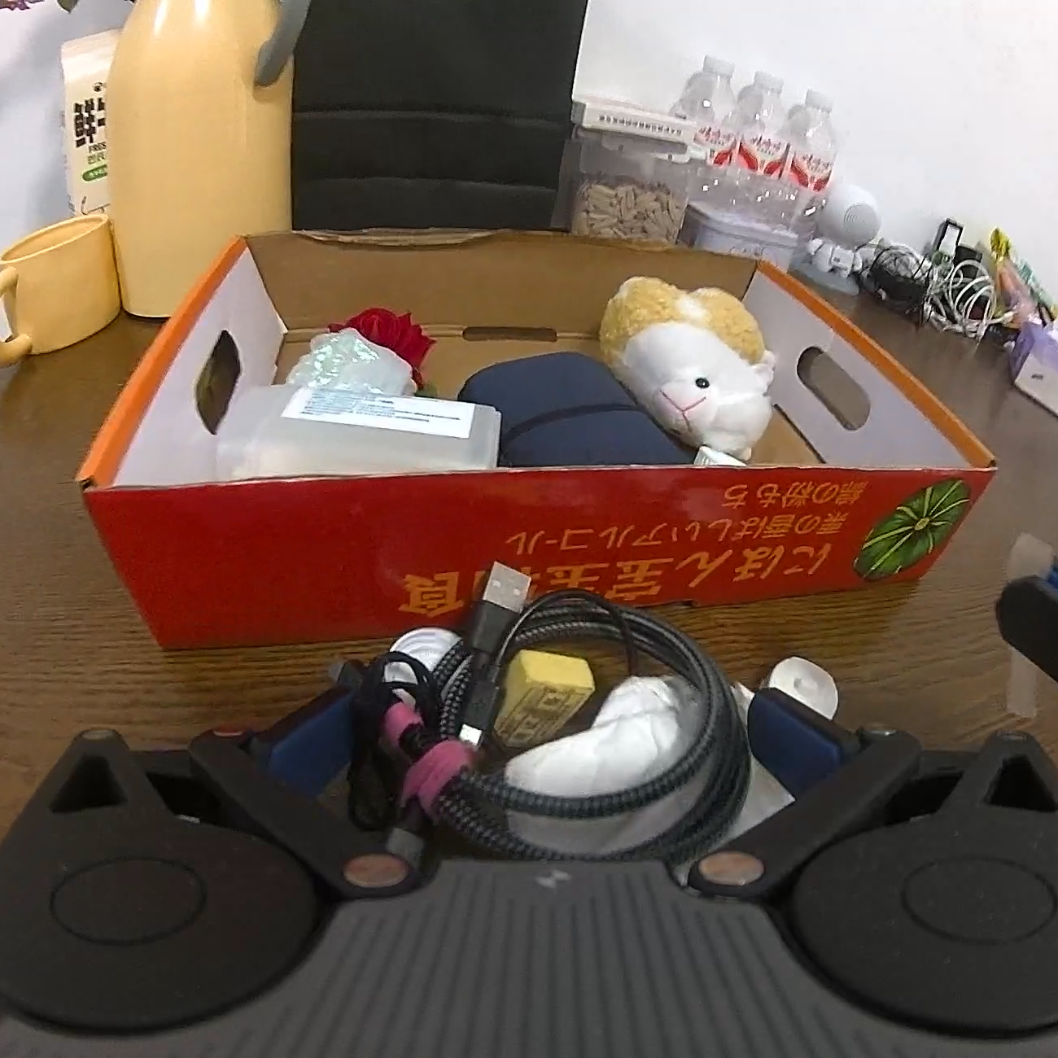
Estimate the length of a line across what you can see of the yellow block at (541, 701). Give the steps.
True size ≈ 2.1 cm
Edge pixels: (502, 692), (578, 711)
Size in the image = sqrt((578 - 502)^2 + (711 - 692)^2) = 78 px
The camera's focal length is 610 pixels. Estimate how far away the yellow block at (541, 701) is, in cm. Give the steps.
Distance = focal length * true size / size in the image = 610 * 2.1 / 78 = 16.4 cm
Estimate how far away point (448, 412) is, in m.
0.173
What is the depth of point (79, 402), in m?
0.263
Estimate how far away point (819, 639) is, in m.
0.220
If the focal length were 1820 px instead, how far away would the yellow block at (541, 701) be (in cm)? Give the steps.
Distance = focal length * true size / size in the image = 1820 * 2.1 / 78 = 49.0 cm
